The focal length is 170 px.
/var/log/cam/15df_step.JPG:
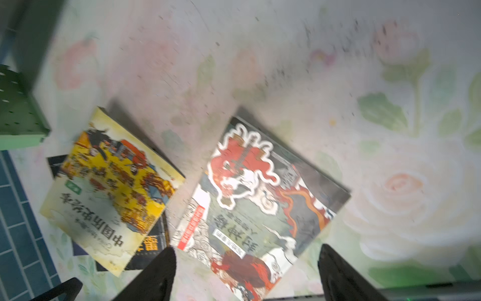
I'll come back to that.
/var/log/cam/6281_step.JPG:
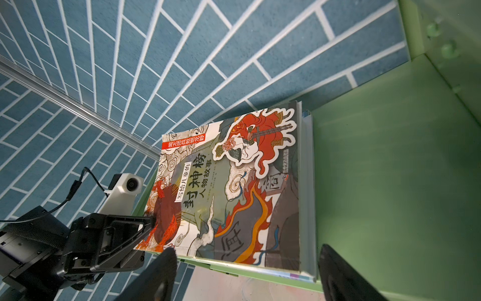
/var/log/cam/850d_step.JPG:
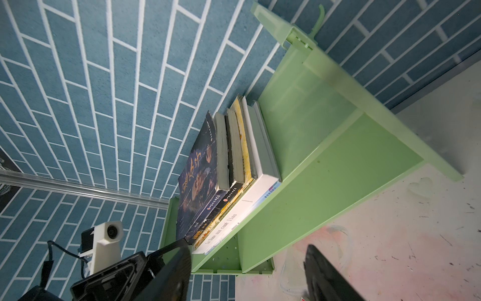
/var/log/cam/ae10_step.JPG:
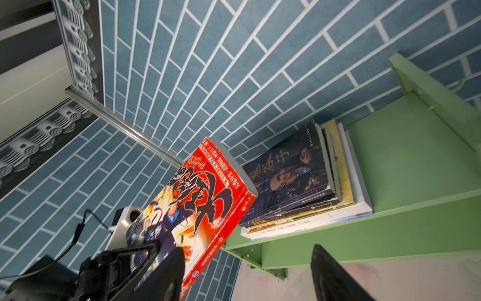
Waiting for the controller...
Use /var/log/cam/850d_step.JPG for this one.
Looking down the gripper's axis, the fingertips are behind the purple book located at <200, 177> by 177 millimeters.
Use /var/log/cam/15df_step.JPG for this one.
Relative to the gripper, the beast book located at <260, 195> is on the right.
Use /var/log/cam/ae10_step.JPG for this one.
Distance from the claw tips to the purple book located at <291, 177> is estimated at 235 millimeters.
